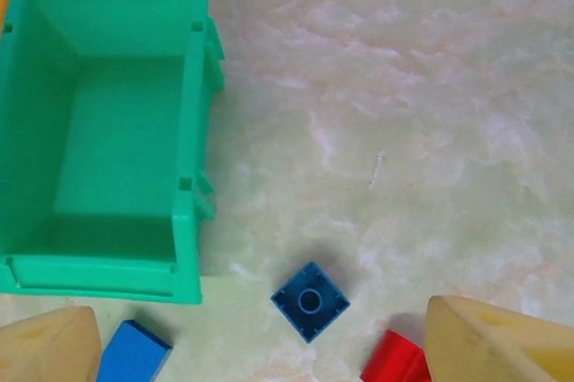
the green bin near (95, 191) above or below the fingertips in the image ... above
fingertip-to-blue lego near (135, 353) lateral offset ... left: 68 millimeters
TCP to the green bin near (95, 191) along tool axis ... 202 millimeters
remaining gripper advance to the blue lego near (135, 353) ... 123 millimeters
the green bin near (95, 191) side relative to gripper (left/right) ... left
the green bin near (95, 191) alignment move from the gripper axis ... left: 106 millimeters, down: 92 millimeters
